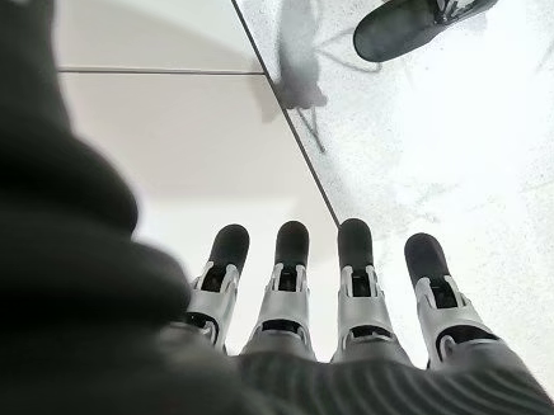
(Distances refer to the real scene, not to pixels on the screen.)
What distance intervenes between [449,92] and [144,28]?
1.302ft

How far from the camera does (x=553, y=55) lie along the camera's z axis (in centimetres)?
47.3

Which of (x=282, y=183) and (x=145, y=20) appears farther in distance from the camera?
(x=282, y=183)

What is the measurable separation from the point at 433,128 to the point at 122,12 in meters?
0.413

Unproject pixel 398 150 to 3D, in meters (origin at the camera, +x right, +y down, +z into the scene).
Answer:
(0.176, -0.083, 0.550)

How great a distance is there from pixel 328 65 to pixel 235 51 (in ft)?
0.557

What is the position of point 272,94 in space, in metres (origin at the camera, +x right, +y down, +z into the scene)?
(-0.006, -0.138, 0.476)

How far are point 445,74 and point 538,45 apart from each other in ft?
0.364

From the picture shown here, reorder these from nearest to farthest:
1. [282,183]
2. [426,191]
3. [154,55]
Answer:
[154,55]
[282,183]
[426,191]

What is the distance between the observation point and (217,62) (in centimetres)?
37.9

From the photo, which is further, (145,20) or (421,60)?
(421,60)

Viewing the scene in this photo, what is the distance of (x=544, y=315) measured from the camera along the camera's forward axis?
1.818 ft

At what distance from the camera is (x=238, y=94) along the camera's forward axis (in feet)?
1.303

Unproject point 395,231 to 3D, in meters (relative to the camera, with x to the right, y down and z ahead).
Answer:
(0.186, 0.038, 0.582)

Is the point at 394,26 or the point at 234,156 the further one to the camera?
the point at 394,26

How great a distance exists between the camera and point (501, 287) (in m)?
0.562

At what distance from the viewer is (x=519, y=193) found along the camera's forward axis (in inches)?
20.63

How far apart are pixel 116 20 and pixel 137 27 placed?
0.020 m

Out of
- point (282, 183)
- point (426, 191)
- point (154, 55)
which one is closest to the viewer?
point (154, 55)

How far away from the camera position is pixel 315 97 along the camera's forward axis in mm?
559

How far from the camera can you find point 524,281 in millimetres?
550

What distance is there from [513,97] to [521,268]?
248 millimetres

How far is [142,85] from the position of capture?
27.2 centimetres
